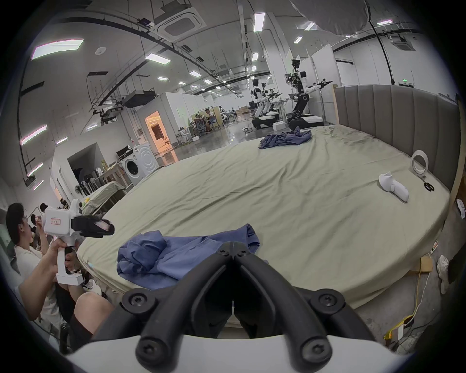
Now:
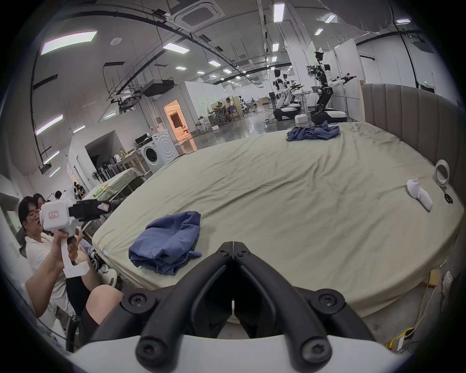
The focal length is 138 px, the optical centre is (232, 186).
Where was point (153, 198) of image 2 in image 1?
[133, 209]
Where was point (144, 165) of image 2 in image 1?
[126, 178]
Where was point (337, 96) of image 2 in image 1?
[314, 102]
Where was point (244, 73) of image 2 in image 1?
[224, 83]
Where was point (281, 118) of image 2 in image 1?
[260, 127]
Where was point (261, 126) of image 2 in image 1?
[241, 135]
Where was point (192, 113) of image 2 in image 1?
[173, 124]
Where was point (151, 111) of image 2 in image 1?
[132, 123]
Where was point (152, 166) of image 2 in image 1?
[133, 179]
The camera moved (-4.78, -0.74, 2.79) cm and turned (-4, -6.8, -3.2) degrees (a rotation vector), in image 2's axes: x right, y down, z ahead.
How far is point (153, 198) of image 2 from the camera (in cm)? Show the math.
Same point in image 1: (133, 209)
Lens distortion: too large to triangulate
Depth by eye ≈ 67.3 cm
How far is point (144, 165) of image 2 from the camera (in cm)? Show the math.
Same point in image 1: (126, 178)
Lens distortion: too large to triangulate
Depth by eye ≈ 326.7 cm
